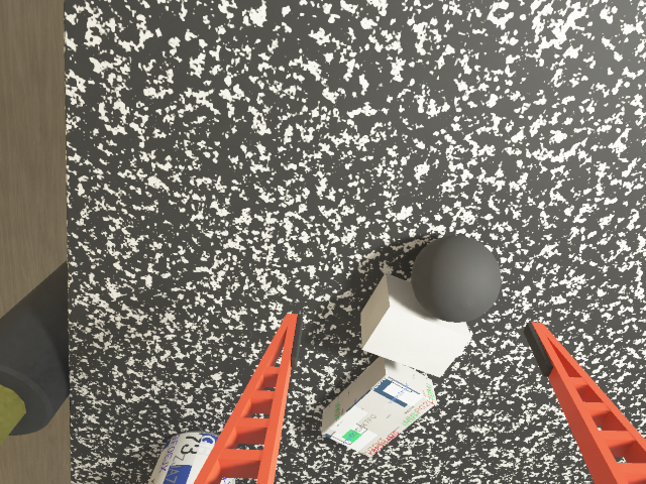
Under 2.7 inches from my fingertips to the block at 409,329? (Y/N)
N

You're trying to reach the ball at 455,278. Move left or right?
Right, no doubt.

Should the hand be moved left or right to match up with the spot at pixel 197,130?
Going by the photo, left.

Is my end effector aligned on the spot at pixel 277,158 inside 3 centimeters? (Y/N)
N

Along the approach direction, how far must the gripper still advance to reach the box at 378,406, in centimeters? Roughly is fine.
Close to 10 centimeters.

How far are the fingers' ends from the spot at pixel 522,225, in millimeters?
It's 169 millimeters.

